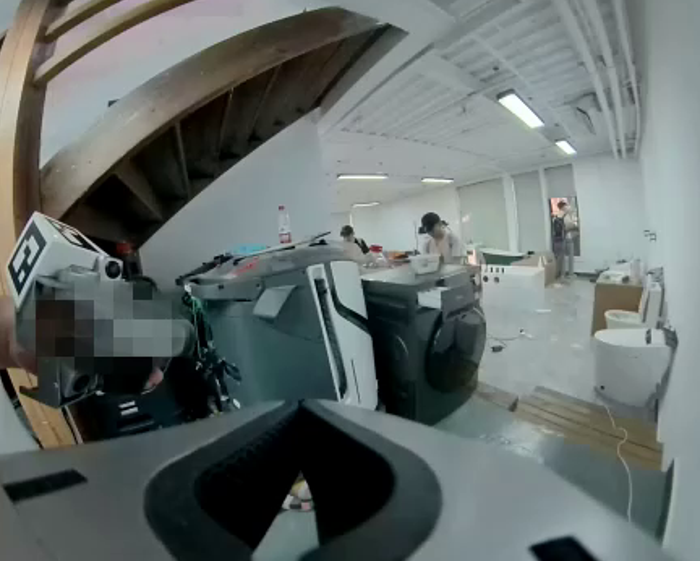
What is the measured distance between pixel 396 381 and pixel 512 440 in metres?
0.760

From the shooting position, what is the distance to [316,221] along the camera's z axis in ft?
7.868

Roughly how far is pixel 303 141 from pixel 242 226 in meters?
1.079

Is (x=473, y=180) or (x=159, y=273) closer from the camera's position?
(x=159, y=273)

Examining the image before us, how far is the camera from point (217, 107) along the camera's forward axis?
86.4 cm

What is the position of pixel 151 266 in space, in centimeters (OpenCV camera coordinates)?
(-154.0, -11.5, 151.9)

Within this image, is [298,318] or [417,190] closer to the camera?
[298,318]

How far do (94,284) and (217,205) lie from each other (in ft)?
6.394

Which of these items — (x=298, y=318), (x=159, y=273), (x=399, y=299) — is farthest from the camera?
(x=159, y=273)

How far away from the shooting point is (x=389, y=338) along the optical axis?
128.3cm

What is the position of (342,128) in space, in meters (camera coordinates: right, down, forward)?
(-0.045, -2.111, 3.103)

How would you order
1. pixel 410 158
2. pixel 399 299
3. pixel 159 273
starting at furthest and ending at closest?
pixel 410 158 > pixel 159 273 > pixel 399 299

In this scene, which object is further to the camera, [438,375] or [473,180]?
[473,180]

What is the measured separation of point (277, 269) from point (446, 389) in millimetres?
1120

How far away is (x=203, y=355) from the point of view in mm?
808

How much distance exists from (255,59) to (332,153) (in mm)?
3428

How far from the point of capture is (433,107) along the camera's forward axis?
276.6 centimetres

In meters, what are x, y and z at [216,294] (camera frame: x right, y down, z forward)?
(-0.406, 0.042, 0.669)

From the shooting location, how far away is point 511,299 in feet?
12.191

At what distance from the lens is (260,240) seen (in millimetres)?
2045

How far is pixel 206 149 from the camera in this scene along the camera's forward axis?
3.983 ft

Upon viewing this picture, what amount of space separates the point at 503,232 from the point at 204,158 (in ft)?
20.140

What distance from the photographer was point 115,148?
50.9 centimetres
